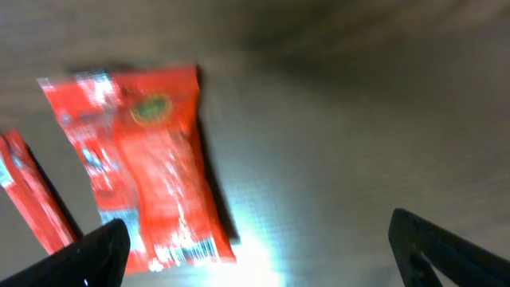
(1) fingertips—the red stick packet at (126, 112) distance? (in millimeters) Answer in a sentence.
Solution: The red stick packet at (126, 112) is 142 millimeters away.
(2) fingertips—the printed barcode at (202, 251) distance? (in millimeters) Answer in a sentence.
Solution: The printed barcode at (202, 251) is 117 millimeters away.
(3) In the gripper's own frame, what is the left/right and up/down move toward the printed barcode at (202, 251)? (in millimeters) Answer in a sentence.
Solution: The alignment correction needed for the printed barcode at (202, 251) in the end effector's frame is 38 millimeters to the left and 85 millimeters down.
